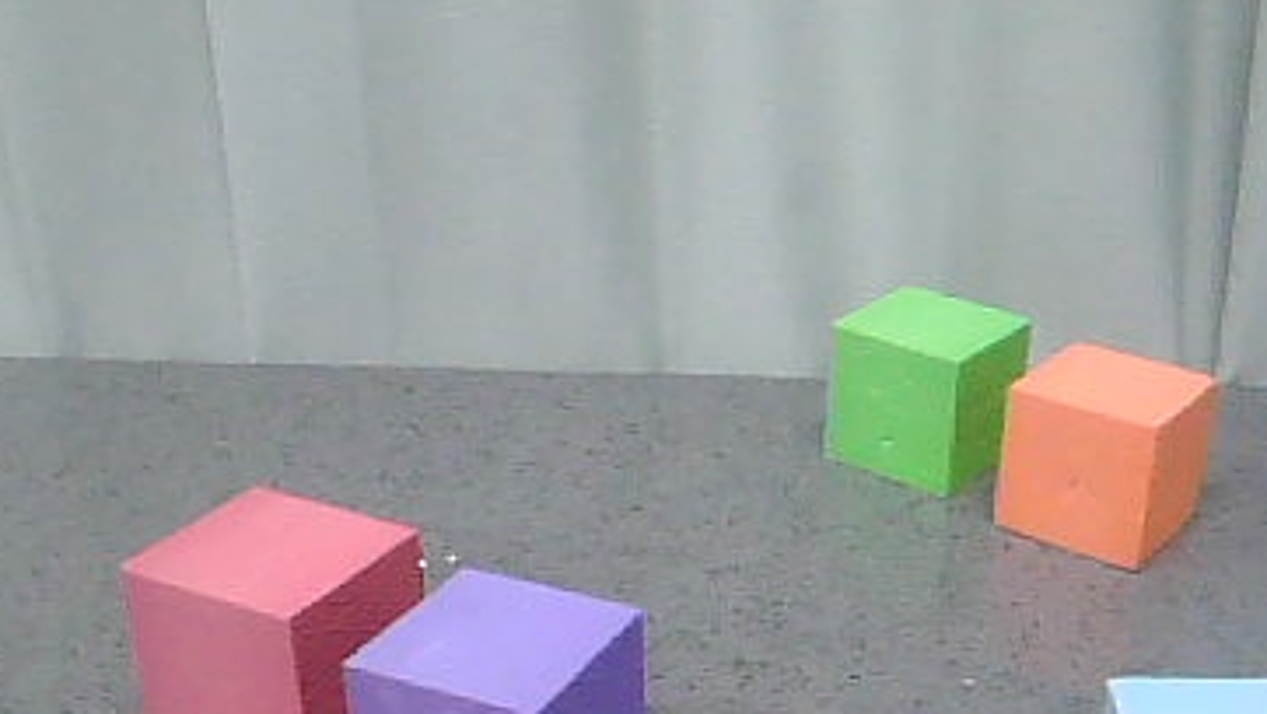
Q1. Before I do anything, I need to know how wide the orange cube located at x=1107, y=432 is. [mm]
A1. 81 mm or so.

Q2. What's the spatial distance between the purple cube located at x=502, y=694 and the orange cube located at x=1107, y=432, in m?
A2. Roughly 0.268 m.

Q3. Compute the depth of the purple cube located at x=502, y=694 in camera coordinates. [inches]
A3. Roughly 17.9 in.

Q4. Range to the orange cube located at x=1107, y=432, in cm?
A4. 62.9 cm, roughly.

